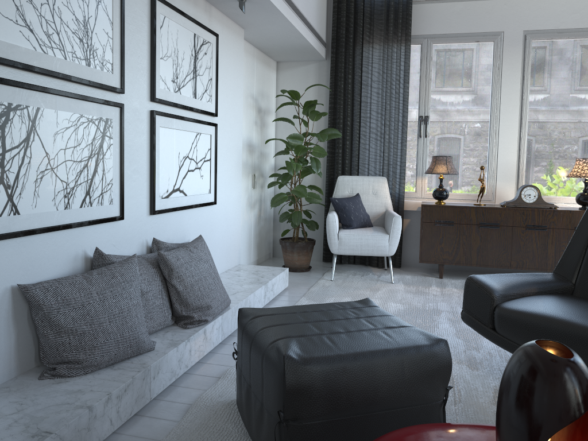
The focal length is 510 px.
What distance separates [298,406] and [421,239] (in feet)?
9.67

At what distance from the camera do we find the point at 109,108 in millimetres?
2184

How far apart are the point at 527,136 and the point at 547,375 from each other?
13.2ft

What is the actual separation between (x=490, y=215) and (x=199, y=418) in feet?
9.78

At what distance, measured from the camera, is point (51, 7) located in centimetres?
182

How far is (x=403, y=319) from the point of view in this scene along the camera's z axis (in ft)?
9.87

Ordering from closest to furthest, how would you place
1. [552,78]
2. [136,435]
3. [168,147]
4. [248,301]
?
[136,435], [168,147], [248,301], [552,78]

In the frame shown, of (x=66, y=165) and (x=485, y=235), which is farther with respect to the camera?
(x=485, y=235)

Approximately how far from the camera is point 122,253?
2.34 m

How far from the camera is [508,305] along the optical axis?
2.04 metres

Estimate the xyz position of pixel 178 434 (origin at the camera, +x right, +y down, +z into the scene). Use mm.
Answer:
(-381, 775, 1683)

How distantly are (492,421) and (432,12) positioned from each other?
3.67 metres

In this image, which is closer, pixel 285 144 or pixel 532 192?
pixel 532 192

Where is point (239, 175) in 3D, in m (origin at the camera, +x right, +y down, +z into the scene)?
(-0.40, -0.18, 3.76)

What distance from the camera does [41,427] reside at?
1.42 meters

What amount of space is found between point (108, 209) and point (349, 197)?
2.43m

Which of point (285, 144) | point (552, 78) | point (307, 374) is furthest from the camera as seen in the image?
point (285, 144)

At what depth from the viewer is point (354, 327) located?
167 cm

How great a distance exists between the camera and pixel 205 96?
310cm

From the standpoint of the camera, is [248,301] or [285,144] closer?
[248,301]

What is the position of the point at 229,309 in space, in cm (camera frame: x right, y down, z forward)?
(-33, 56, 262)

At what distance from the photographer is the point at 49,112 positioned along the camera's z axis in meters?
1.84

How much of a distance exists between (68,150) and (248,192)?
2.37 metres
